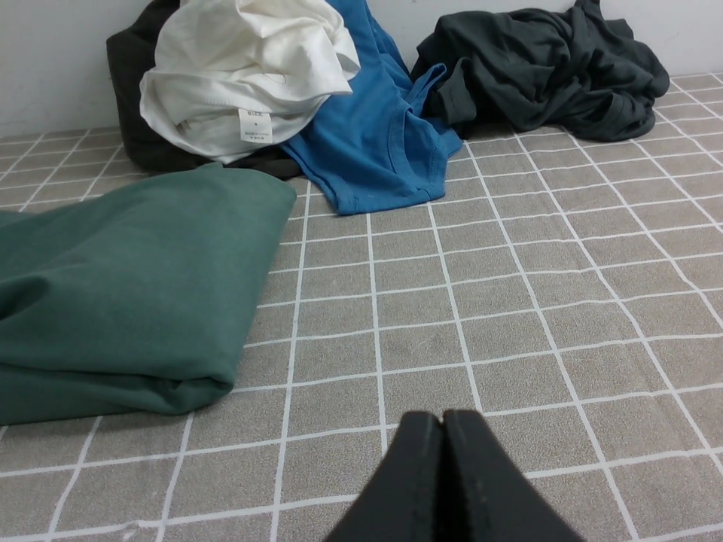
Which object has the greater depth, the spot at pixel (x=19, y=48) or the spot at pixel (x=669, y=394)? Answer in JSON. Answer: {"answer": "spot at pixel (x=19, y=48)"}
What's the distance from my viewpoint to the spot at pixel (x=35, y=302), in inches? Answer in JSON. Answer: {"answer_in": 13.9}
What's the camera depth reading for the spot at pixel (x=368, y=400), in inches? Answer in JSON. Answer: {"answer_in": 13.6}
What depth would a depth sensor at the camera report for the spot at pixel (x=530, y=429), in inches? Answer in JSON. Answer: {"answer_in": 12.4}
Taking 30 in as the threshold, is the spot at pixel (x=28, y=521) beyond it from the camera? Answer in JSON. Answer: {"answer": false}
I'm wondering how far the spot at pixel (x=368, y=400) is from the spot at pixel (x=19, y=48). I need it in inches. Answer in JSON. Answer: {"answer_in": 23.3}
